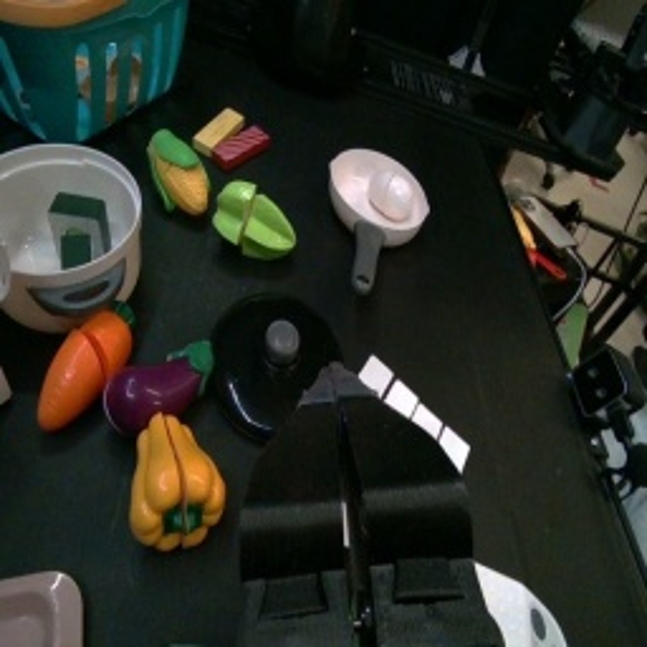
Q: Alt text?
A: Toy vegetables and cookware lie on a black table in front of a robot gripper.
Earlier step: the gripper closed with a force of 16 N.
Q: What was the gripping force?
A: The gripper closed with a force of 16 N.
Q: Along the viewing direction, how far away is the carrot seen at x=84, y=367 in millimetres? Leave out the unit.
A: 251
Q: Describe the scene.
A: A black gripper reaches over a dark table scattered with toy food, including a carrot, an eggplant and a yellow pepper. A white pot, a small pan and a black lid are also on the table, with a teal basket at the back. Some equipment and cables are visible off to the right.
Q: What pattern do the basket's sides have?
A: The teal basket's sides have tall vertical slots.
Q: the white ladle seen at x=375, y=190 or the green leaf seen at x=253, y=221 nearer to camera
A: green leaf
